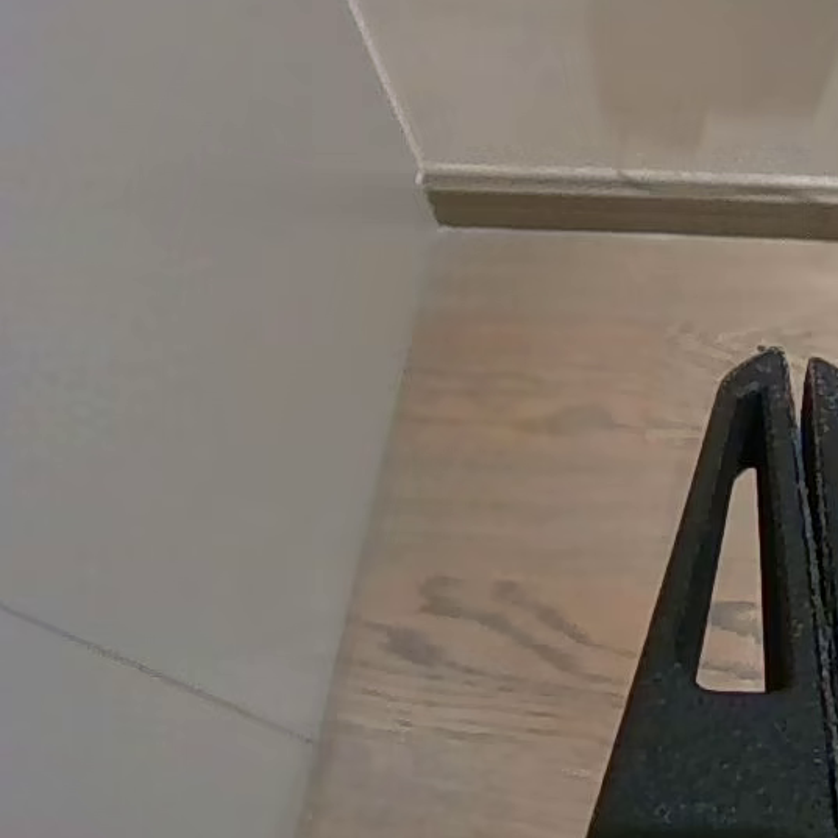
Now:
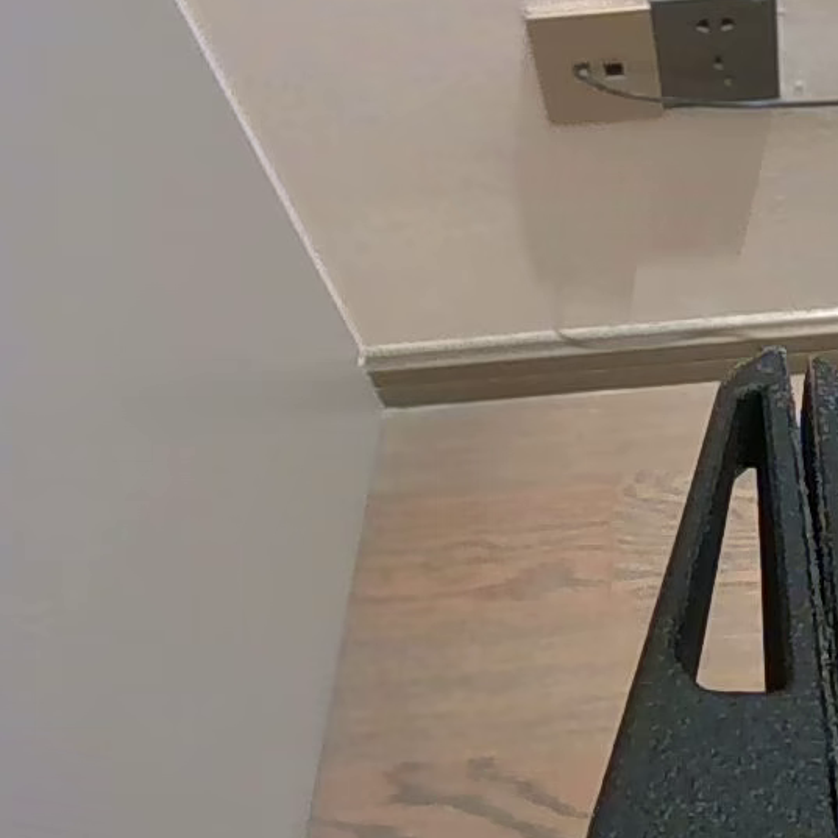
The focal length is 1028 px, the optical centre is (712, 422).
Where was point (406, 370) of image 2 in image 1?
[463, 192]
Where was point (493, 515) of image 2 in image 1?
[538, 350]
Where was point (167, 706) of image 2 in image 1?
[226, 515]
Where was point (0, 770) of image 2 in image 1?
[80, 571]
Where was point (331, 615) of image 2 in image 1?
[377, 431]
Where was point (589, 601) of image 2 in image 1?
[623, 446]
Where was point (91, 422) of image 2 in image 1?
[163, 244]
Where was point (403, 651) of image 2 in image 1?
[442, 472]
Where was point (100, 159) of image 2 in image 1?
out of view
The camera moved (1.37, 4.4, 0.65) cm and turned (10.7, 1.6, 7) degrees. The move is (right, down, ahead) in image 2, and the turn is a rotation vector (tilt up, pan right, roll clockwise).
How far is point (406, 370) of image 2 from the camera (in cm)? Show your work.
Match in image 1: (463, 192)
Lens distortion: small
With the camera's turn undone = (463, 192) rotated by (-10.7, -1.6, -7) degrees = (424, 419)
Shift in y = 419 - 370 = 49 px
Pixels from centre = 419 - 422 = -3 px
Depth = (focal length * move down - pixels from centre * move ahead) / shift = (1028 * 4.4 - (-3) * 0.65) / 49 = (4523.2 - (-1.95)) / 49 = 4525.15 / 49 = 92.3 cm
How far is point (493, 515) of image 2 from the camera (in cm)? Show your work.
Match in image 1: (538, 350)
Lens distortion: small
With the camera's turn undone = (538, 350) rotated by (-10.7, -1.6, -7) degrees = (511, 566)
Shift in y = 566 - 515 = 51 px
Pixels from centre = 566 - 422 = 144 px
Depth = (focal length * move down - pixels from centre * move ahead) / shift = (1028 * 4.4 - 144 * 0.65) / 51 = (4523.2 - 93.6) / 51 = 4429.6 / 51 = 86.9 cm
